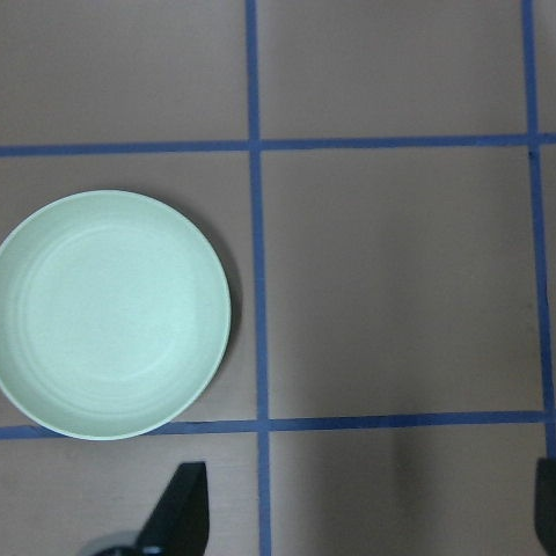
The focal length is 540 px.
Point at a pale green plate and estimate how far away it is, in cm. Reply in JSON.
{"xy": [105, 301], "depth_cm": 45.5}
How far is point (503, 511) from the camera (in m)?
0.45
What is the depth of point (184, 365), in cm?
44.8
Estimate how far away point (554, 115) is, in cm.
47.9
